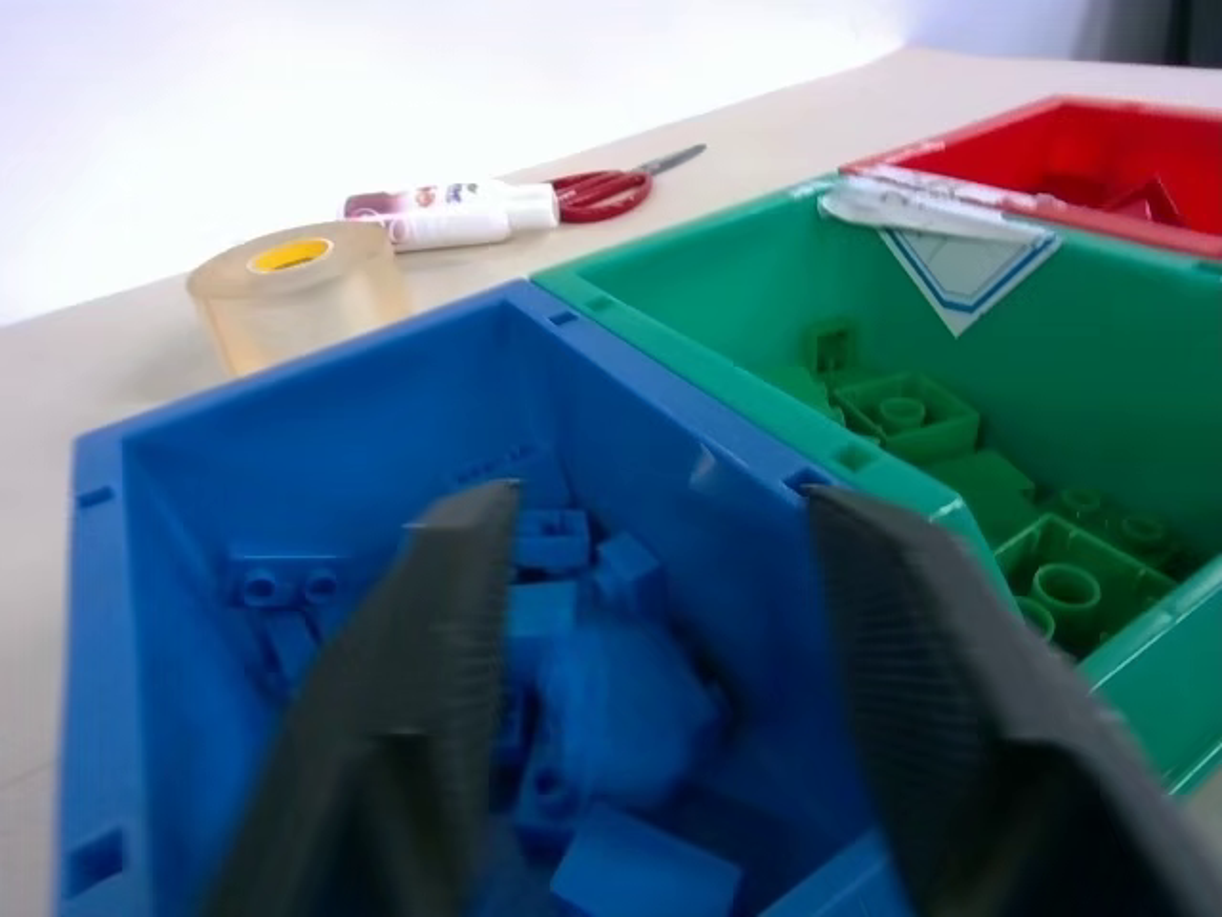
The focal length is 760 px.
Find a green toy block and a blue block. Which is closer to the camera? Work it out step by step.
Green toy block: at (923, 425), depth ≈ 26.5 cm
Blue block: at (631, 577), depth ≈ 19.2 cm
Depths: 19.2 < 26.5
Closer to the camera: blue block
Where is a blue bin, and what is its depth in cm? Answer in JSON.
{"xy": [159, 774], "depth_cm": 11.0}
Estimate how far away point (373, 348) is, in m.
0.21
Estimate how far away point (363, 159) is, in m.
0.58
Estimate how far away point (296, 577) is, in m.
0.21
